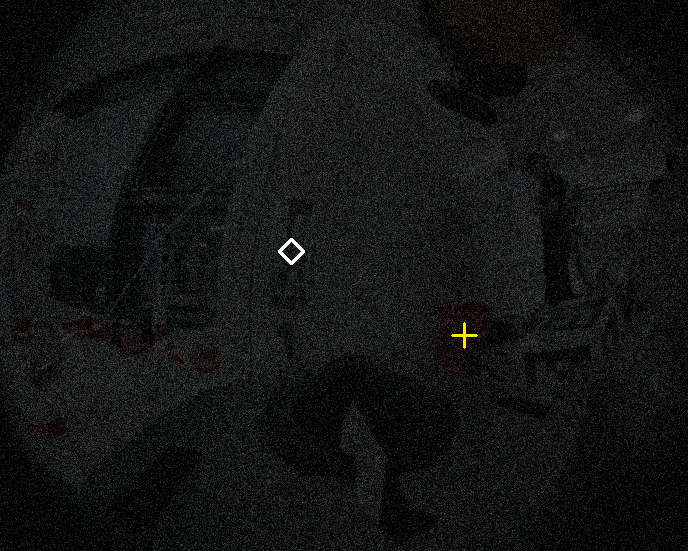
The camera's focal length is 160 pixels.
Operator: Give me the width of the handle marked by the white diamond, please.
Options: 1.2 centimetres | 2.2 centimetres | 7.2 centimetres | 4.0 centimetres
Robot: 4.0 centimetres
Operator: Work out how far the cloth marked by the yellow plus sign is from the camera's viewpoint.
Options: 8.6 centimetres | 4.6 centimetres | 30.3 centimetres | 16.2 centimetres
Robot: 16.2 centimetres
